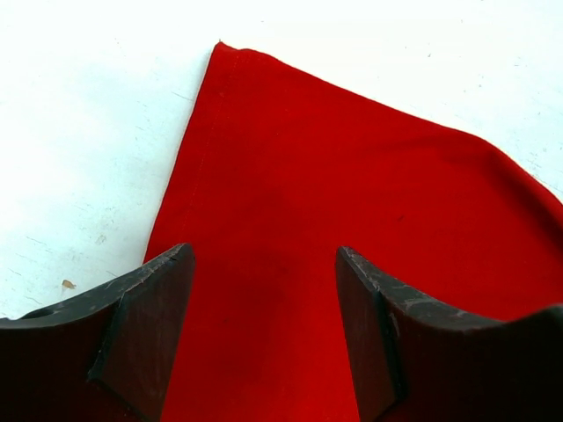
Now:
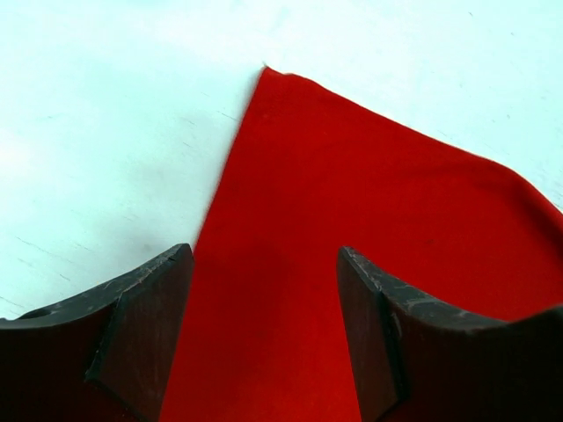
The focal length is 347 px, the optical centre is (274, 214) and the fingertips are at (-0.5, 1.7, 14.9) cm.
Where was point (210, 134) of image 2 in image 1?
[163, 115]
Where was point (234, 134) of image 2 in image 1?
[188, 114]
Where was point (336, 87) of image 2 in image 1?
[295, 61]
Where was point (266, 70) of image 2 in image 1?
[219, 46]
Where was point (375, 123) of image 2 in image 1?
[338, 97]
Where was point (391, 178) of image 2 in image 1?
[357, 154]
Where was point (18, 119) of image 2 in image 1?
out of view
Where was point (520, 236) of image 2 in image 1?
[497, 209]
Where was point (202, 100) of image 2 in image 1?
[153, 81]
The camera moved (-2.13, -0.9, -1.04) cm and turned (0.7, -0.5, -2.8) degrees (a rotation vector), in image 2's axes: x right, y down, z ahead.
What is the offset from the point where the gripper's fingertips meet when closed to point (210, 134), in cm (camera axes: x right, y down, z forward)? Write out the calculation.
Same point in image 1: (163, 115)
Lens distortion: small
Without the rotation = (163, 115) rotated by (-0.7, 0.5, 2.8) degrees = (172, 115)
Disparity in x = 172 - 210 = -38 px
Pixels from centre = 172 - 274 = -102 px
Depth = (focal length × move right - pixels from centre × move ahead) / disparity = (347 × (-2.13) - (-102) × (-1.04)) / (-38) = (-739.11 - 106.08) / (-38) = -845.19 / (-38) = 22.2 cm
Right of the camera = (x - centre x) × depth / focal length = (210 - 274) × 22.2 / 347 = -4.1 cm
Down from the camera = (y - centre y) × depth / focal length = (134 - 214) × 22.2 / 347 = -5.1 cm
From the fingertips = (right, down, depth) - fingertips = (-4.1, -5.1, 22.2) - (-0.5, 1.7, 14.9) = (-3.6, -6.8, 7.3) cm
If I closed now, would that point be between the fingertips? no
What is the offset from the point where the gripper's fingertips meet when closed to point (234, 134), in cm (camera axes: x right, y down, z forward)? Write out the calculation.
Same point in image 1: (188, 114)
Lens distortion: small
Without the rotation = (188, 114) rotated by (-0.7, 0.5, 2.8) degrees = (196, 115)
Disparity in x = 196 - 234 = -38 px
Pixels from centre = 196 - 274 = -78 px
Depth = (focal length × move right - pixels from centre × move ahead) / disparity = (347 × (-2.13) - (-78) × (-1.04)) / (-38) = (-739.11 - 81.12) / (-38) = -820.23 / (-38) = 21.6 cm
Right of the camera = (x - centre x) × depth / focal length = (234 - 274) × 21.6 / 347 = -2.5 cm
Down from the camera = (y - centre y) × depth / focal length = (134 - 214) × 21.6 / 347 = -5.0 cm
From the fingertips = (right, down, depth) - fingertips = (-2.5, -5.0, 21.6) - (-0.5, 1.7, 14.9) = (-2.0, -6.7, 6.7) cm
If I closed now, would that point be between the fingertips? no
